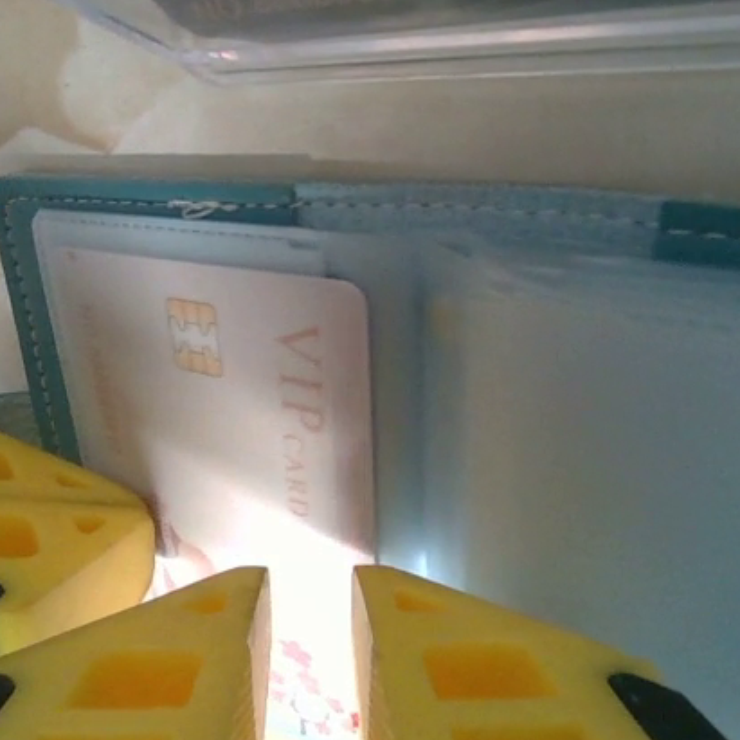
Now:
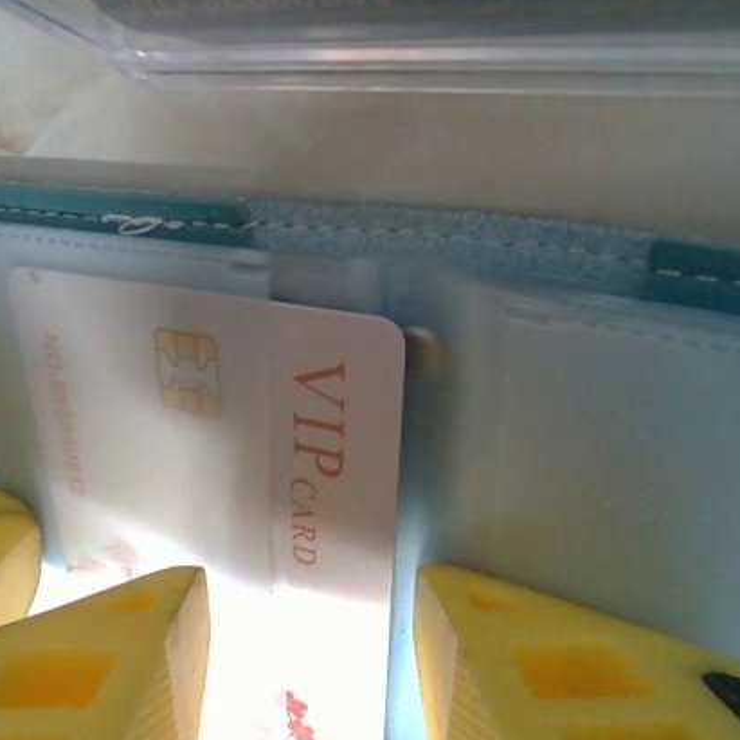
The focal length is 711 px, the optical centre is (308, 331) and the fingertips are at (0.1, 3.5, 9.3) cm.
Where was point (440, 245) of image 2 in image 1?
[468, 217]
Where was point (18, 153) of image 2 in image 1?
[106, 151]
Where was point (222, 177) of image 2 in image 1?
[278, 164]
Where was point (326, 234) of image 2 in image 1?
[364, 211]
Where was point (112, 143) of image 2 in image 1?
[185, 138]
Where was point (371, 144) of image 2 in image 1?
[407, 127]
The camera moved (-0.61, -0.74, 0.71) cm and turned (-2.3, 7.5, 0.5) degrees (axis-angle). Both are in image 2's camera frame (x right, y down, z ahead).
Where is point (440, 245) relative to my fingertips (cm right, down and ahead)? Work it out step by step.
In image 1: (468, 217)
Lens distortion: small
Without the rotation = (468, 217) rotated by (2.3, -7.5, -0.5) degrees = (372, 189)
Parallax in x = 372 − 440 = -68 px
Pixels from centre = 372 − 308 = 64 px
Depth = (focal length × move right − pixels from centre × move ahead) / parallax = (711 × (-0.61) − 64 × 0.71) / (-68) = (-433.71 − 45.44) / (-68) = -479.15 / (-68) = 7.0 cm
Right of the camera = (x − centre x) × depth / focal length = (440 − 308) × 7.0 / 711 = 1.3 cm
Down from the camera = (y − centre y) × depth / focal length = (245 − 331) × 7.0 / 711 = -0.8 cm
From the fingertips = (right, down, depth) − fingertips = (1.3, -0.8, 7.0) − (0.1, 3.5, 9.3) = (1.2, -4.3, -2.3) cm
Would closing now pinch that exact spot? no
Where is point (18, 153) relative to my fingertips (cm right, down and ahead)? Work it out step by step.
In image 1: (106, 151)
Lens distortion: small
Without the rotation = (106, 151) rotated by (2.3, -7.5, -0.5) degrees = (-4, 113)
Parallax in y = 113 − 153 = -40 px
Pixels from centre = 113 − 331 = -218 px
Depth = (focal length × move down − pixels from centre × move ahead) / parallax = (711 × (-0.74) − (-218) × 0.71) / (-40) = (-526.14 − (-154.78)) / (-40) = -371.36 / (-40) = 9.3 cm
Right of the camera = (x − centre x) × depth / focal length = (18 − 308) × 9.3 / 711 = -3.8 cm
Down from the camera = (y − centre y) × depth / focal length = (153 − 331) × 9.3 / 711 = -2.3 cm
From the fingertips = (right, down, depth) − fingertips = (-3.8, -2.3, 9.3) − (0.1, 3.5, 9.3) = (-3.9, -5.8, 0.0) cm
Would closing now pinch that exact spot? no
